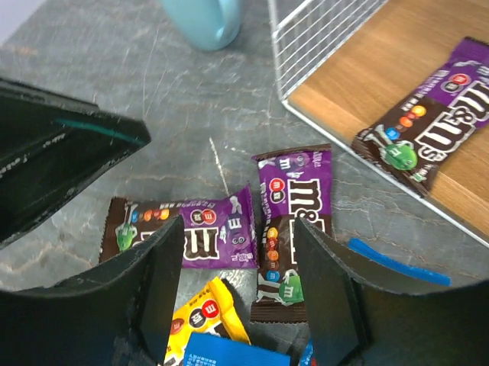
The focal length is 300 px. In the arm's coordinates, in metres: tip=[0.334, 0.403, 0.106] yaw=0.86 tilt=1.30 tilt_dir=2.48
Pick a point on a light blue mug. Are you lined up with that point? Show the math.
Light blue mug: pixel (209, 23)
Where the gripper would land if it went straight down: (259, 253)
Gap right in the picture ≈ -0.035 m
Gap up in the picture ≈ 0.205 m
Picture right, in the arm's axes = (cos(yaw), sin(yaw)) = (cos(0.86), sin(0.86)) = (0.652, 0.758)
Picture up, in the arm's axes = (-sin(yaw), cos(yaw)) = (-0.758, 0.652)
Move = gap right × picture right + gap up × picture up = -0.035 × (0.652, 0.758) + 0.205 × (-0.758, 0.652) = (-0.178, 0.107) m
Target = tip + move = (0.334, 0.403) + (-0.178, 0.107) = (0.156, 0.510) m
Length of the move = √((-0.178)² + 0.107²) = 0.208 m
Lined up (within 0.02 m)? 0.208 ≥ 0.02, so no
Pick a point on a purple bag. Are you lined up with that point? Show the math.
Purple bag: pixel (219, 225)
Where the gripper would land if it went straight down: (259, 253)
Gap right in the picture ≈ -0.028 m
Gap up in the picture ≈ 0.021 m
Picture right, in the arm's axes = (cos(yaw), sin(yaw)) = (cos(0.86), sin(0.86)) = (0.652, 0.758)
Picture up, in the arm's axes = (-sin(yaw), cos(yaw)) = (-0.758, 0.652)
Move = gap right × picture right + gap up × picture up = -0.028 × (0.652, 0.758) + 0.021 × (-0.758, 0.652) = (-0.034, -0.008) m
Target = tip + move = (0.334, 0.403) + (-0.034, -0.008) = (0.300, 0.395) m
Length of the move = √((-0.034)² + (-0.008)²) = 0.035 m
Lined up (within 0.02 m)? 0.035 ≥ 0.02, so no
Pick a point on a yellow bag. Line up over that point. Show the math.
Yellow bag: pixel (209, 313)
Where the gripper would land if it went straight down: (259, 253)
Gap right in the picture ≈ -0.036 m
Gap up in the picture ≈ -0.039 m
Picture right, in the arm's axes = (cos(yaw), sin(yaw)) = (cos(0.86), sin(0.86)) = (0.652, 0.758)
Picture up, in the arm's axes = (-sin(yaw), cos(yaw)) = (-0.758, 0.652)
Move = gap right × picture right + gap up × picture up = -0.036 × (0.652, 0.758) + (-0.039) × (-0.758, 0.652) = (0.006, -0.053) m
Target = tip + move = (0.334, 0.403) + (0.006, -0.053) = (0.340, 0.350) m
Length of the move = √(0.006² + (-0.053)²) = 0.053 m
Lined up to begin with (within 0.02 m)? 0.053 ≥ 0.02, so no
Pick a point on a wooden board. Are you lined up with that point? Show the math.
Wooden board: pixel (409, 38)
Where the gripper would land if it went straight down: (259, 253)
Gap right in the picture ≈ 0.137 m
Gap up in the picture ≈ 0.176 m
Picture right, in the arm's axes = (cos(yaw), sin(yaw)) = (cos(0.86), sin(0.86)) = (0.652, 0.758)
Picture up, in the arm's axes = (-sin(yaw), cos(yaw)) = (-0.758, 0.652)
Move = gap right × picture right + gap up × picture up = 0.137 × (0.652, 0.758) + 0.176 × (-0.758, 0.652) = (-0.044, 0.219) m
Target = tip + move = (0.334, 0.403) + (-0.044, 0.219) = (0.290, 0.622) m
Length of the move = √((-0.044)² + 0.219²) = 0.223 m
Lined up (within 0.02 m)? 0.223 ≥ 0.02, so no
